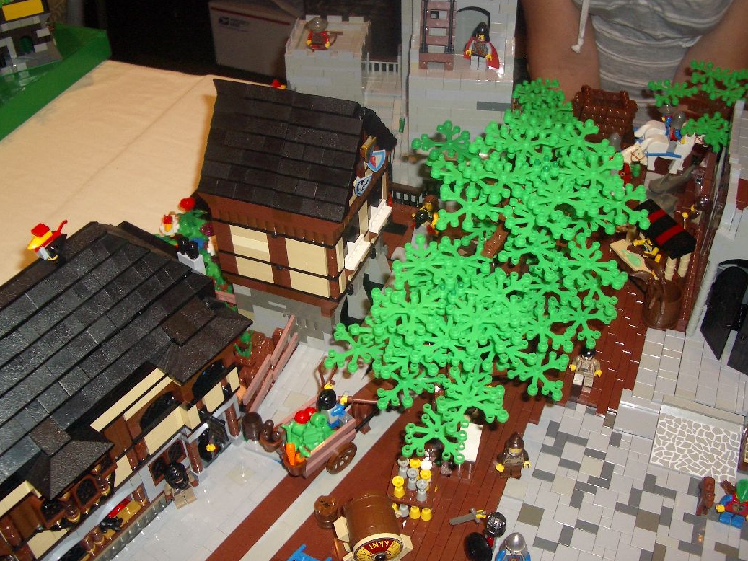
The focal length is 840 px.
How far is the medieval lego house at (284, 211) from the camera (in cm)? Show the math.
Edge pixels: (308, 94), (266, 331)
True span ≈ 19.2 cm
Span in the image = √((308 − 266)² + (331 − 94)²) = 241 px
Depth = focal length × true span / span in the image = 840 × 19.2 / 241 = 66.9 cm
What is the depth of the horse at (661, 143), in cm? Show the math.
Edge pixels: (635, 142), (696, 142)
True span ≈ 6.4 cm
Span in the image = 696 − 635 = 61 px
Depth = focal length × true span / span in the image = 840 × 6.4 / 61 = 88.1 cm
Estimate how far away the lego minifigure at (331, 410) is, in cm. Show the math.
Edge pixels: (321, 392), (343, 424)
True span ≈ 3.0 cm
Span in the image = √((343 − 321)² + (424 − 392)²) = 39 px
Depth = focal length × true span / span in the image = 840 × 3.0 / 39 = 64.6 cm
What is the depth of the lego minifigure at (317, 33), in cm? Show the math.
Edge pixels: (318, 16), (318, 50)
True span ≈ 3.5 cm
Span in the image = 50 − 16 = 34 px
Depth = focal length × true span / span in the image = 840 × 3.5 / 34 = 86.5 cm
